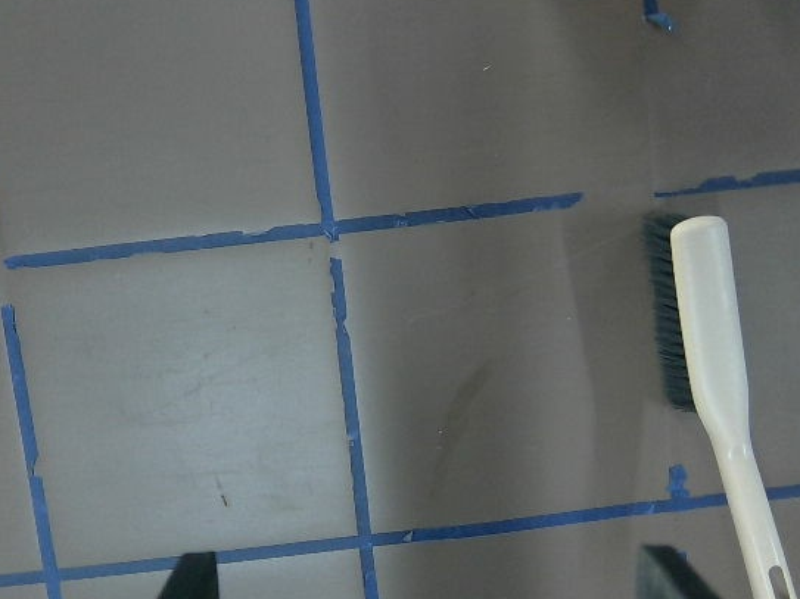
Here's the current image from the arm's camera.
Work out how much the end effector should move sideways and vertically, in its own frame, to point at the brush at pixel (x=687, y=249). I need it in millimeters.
192 mm right, 72 mm up
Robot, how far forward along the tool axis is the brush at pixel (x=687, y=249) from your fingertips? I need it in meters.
Roughly 0.295 m
